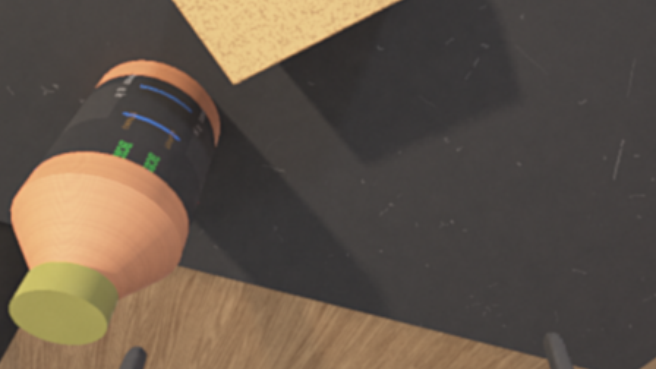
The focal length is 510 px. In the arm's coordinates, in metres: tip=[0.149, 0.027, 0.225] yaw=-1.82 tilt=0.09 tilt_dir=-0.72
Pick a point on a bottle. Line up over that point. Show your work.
Bottle: at (112, 199)
Going straight down, the gripper lands at: (341, 54)
Offset right in the image ~ -0.084 m
Offset up in the image ~ -0.006 m
Image right, in the arm's axes = (cos(yaw), sin(yaw)) = (cos(-1.82), sin(-1.82)) = (-0.247, -0.969)
Image up, in the arm's axes = (-sin(yaw), cos(yaw)) = (0.969, -0.247)
Move = offset right * image right + offset up * image up = -0.084 * (-0.247, -0.969) + (-0.006) * (0.969, -0.247) = (0.015, 0.083) m
New position = tip + move = (0.149, 0.027) + (0.015, 0.083) = (0.164, 0.110) m
Distance to move = sqrt(0.015**2 + 0.083**2) = 0.084 m
Lined up before moving (within 0.02 m)? 0.084 >= 0.02, so no
